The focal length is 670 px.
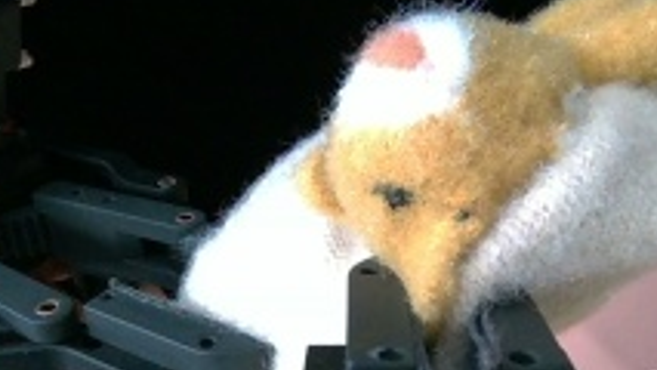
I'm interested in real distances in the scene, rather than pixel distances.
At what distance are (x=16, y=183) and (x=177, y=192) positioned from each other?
1.68 inches

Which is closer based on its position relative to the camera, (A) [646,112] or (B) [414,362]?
(B) [414,362]

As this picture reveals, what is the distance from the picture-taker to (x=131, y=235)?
0.18 meters

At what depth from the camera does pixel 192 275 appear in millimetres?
161

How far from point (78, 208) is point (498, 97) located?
12.5cm

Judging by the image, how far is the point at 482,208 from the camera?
9.5cm

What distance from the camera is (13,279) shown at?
0.472 ft

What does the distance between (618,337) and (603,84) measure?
0.23m

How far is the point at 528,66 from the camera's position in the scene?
9.7cm

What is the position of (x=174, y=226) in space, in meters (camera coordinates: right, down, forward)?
(-0.040, 0.011, 0.176)

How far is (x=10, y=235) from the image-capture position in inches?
7.18

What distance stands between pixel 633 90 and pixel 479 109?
2.5 centimetres

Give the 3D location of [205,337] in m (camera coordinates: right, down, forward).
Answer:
(-0.024, 0.030, 0.132)

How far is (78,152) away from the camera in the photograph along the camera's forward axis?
20.4 cm

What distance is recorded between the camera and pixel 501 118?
0.09 m

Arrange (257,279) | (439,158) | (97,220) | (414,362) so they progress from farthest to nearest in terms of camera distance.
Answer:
(97,220)
(257,279)
(439,158)
(414,362)

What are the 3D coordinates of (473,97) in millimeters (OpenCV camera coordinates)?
(20, -12, 94)

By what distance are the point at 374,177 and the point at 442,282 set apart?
0.74 inches

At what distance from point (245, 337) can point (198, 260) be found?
1.32 inches

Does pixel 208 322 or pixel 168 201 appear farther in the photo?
pixel 168 201

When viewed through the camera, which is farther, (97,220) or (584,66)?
(97,220)

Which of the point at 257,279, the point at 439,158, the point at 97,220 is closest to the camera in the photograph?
the point at 439,158

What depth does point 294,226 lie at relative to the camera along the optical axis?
135 millimetres
